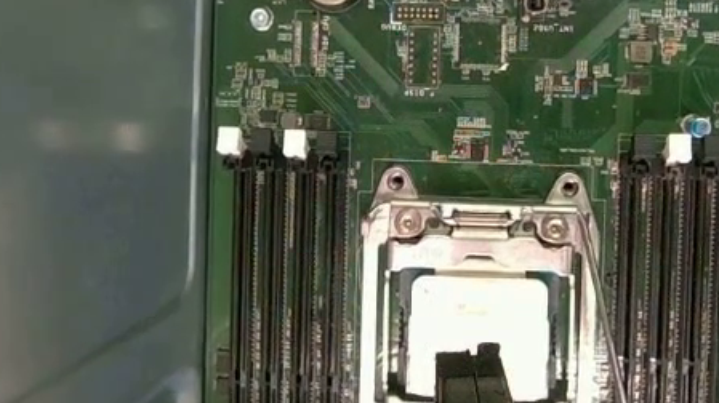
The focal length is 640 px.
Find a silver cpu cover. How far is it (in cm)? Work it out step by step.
Location: (460, 272)
Endpoints: (362, 300), (594, 300)
Apparent size = 594 - 362 = 232 px
Actual size ≈ 7.4 cm
Depth = focal length · actual size / apparent size = 640 · 7.4 / 232 = 20.4 cm
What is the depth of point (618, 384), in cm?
20.1
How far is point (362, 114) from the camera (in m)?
0.208
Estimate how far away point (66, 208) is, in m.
0.141
